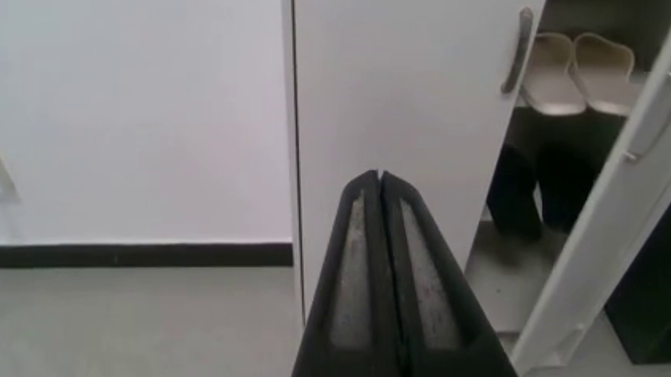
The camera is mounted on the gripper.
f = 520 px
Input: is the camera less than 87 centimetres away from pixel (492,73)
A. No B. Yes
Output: B
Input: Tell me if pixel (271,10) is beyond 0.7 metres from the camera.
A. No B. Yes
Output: B
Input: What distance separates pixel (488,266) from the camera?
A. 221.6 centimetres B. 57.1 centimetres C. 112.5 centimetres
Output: C
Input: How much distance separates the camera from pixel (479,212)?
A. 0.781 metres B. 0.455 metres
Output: A
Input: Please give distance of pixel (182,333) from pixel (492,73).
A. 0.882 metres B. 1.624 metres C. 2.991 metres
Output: A
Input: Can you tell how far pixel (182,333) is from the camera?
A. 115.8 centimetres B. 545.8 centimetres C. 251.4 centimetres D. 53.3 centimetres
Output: A
